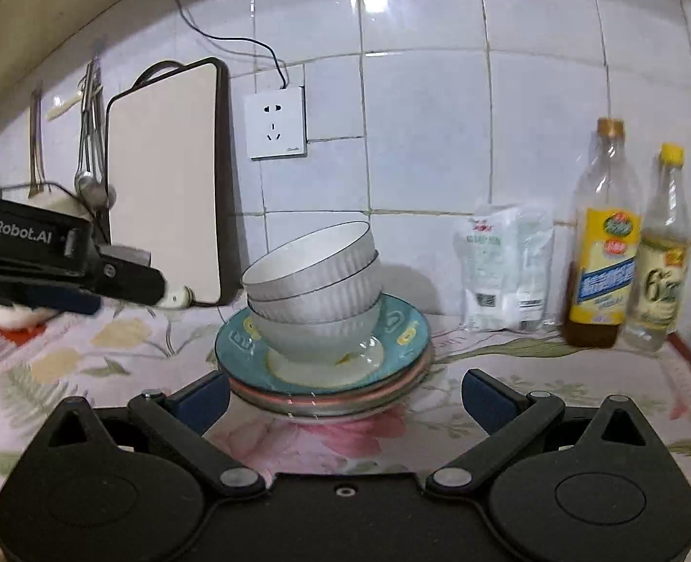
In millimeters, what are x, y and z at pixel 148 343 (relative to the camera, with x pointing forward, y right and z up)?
(411, -254, -79)

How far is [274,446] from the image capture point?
0.840 ft

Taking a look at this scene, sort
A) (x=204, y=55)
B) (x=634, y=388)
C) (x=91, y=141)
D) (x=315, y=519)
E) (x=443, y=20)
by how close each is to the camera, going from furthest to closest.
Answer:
1. (x=91, y=141)
2. (x=204, y=55)
3. (x=443, y=20)
4. (x=634, y=388)
5. (x=315, y=519)

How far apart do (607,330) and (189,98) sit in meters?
0.631

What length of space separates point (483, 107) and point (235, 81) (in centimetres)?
33.3

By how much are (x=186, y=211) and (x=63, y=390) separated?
0.303 metres

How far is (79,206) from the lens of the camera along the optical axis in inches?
20.25

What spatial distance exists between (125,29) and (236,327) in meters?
0.601

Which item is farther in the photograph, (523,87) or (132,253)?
(132,253)

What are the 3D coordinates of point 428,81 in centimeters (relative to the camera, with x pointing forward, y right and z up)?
(37.1, 9.8, 23.4)

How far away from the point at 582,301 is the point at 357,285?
0.863 feet

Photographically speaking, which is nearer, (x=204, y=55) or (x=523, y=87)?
(x=523, y=87)

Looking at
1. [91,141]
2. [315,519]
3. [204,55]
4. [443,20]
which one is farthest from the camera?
[91,141]

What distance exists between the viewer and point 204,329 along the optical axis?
0.443 meters

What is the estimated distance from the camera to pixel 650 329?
12.36 inches

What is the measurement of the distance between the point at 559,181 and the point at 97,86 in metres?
0.790

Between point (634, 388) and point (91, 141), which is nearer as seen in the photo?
point (634, 388)

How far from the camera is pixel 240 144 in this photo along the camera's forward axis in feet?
1.548

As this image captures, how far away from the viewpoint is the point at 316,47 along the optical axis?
39.3 centimetres

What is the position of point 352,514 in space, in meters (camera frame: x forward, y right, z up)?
(0.048, 0.001, -0.037)

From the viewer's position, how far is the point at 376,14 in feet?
1.168

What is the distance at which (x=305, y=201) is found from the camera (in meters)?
0.475

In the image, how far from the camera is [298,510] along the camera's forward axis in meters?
0.049
